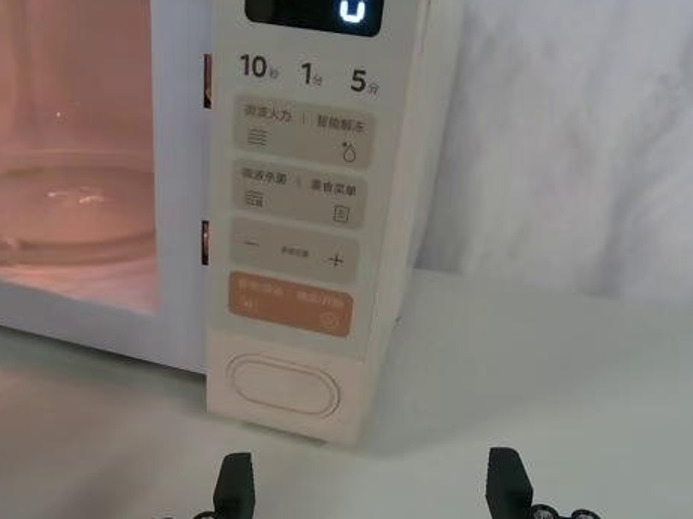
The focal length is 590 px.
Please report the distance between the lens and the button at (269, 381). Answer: 0.293 m
